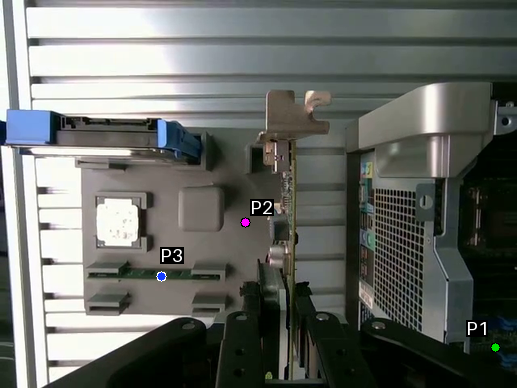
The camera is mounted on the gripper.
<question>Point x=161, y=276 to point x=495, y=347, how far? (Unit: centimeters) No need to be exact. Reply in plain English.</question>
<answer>Measured point to point, point x=161, y=276 and point x=495, y=347 are 38 centimetres apart.</answer>
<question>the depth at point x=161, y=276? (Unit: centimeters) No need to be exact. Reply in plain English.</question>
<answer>From the lens, point x=161, y=276 is about 33 centimetres away.</answer>
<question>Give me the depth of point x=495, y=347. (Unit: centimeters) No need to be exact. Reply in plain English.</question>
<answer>The estimated depth of point x=495, y=347 from the camera is 35 centimetres.</answer>
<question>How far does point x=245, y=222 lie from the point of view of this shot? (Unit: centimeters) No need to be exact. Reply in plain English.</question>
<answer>The distance from the camera to point x=245, y=222 is 35 centimetres.</answer>
